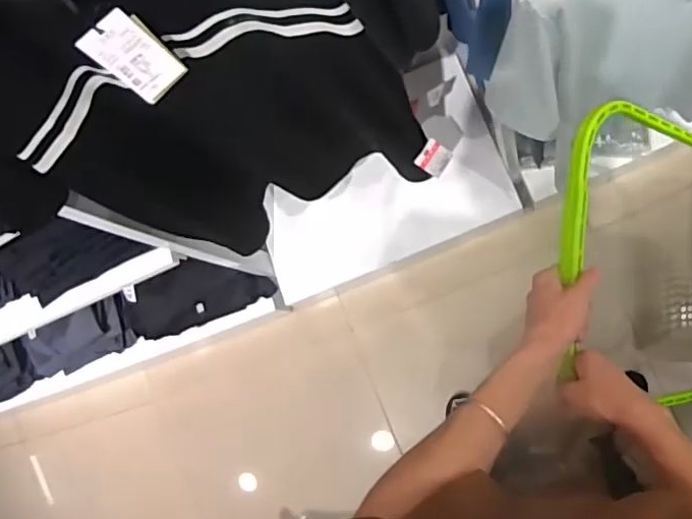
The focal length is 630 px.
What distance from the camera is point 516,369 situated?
0.516m

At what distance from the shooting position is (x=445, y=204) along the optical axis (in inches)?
52.89

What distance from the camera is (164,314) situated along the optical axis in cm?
148.9

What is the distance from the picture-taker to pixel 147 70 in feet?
1.673

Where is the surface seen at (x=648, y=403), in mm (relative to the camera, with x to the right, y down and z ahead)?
(254, 135, 493)

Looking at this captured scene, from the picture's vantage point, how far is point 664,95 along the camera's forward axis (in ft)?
2.913

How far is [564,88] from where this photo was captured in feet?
2.253

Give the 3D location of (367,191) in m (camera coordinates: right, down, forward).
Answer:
(0.048, -0.151, 1.393)

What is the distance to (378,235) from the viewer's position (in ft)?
4.494

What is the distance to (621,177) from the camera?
4.296 feet

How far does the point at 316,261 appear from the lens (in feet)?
4.755

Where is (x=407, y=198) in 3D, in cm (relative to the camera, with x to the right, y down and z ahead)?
(13.6, -13.4, 136.6)

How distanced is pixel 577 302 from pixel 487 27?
292 mm
